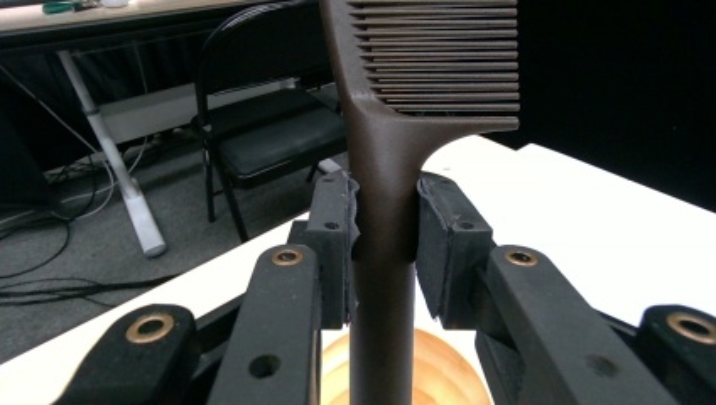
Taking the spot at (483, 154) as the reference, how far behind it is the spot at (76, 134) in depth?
93.7 centimeters
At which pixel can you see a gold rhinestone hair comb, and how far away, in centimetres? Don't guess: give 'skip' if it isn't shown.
skip
